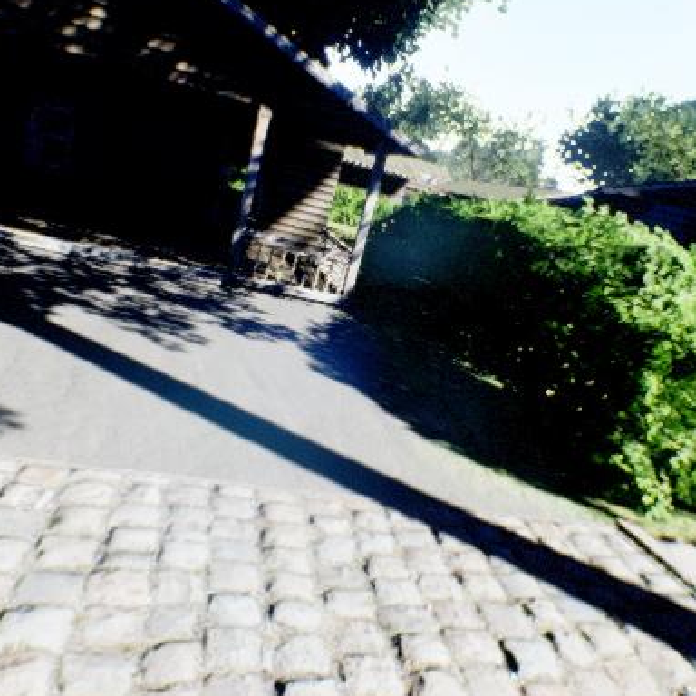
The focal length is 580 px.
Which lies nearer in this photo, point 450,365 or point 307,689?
point 307,689

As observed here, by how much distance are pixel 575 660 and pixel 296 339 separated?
20.9 feet

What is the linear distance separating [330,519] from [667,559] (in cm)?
312

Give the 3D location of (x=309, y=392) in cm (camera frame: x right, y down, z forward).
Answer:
(-48, 52, 732)

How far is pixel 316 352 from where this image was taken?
9.00m

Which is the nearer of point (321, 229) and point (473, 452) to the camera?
point (473, 452)

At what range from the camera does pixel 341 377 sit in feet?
26.8

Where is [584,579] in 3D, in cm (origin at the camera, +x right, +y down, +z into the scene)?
(190, 183, 479)

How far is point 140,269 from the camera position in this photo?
11384mm

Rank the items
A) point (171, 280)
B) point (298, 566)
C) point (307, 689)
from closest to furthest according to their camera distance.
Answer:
point (307, 689), point (298, 566), point (171, 280)

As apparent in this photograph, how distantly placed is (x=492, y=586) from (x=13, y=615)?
305 centimetres

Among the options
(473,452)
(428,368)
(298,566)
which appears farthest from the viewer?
(428,368)

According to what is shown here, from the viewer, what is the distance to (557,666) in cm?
374

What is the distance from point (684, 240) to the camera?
18.1 metres

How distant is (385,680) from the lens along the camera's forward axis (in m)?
3.31

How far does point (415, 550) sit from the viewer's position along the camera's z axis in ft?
15.1

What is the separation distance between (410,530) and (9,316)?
5.58 metres

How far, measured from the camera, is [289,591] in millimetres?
3807

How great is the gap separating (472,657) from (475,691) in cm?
25

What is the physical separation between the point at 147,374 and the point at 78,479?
2288mm

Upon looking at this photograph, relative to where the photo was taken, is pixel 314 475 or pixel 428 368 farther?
pixel 428 368

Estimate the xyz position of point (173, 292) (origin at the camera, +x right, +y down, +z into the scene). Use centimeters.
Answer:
(-308, -101, 1029)

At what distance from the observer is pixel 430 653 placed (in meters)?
3.58
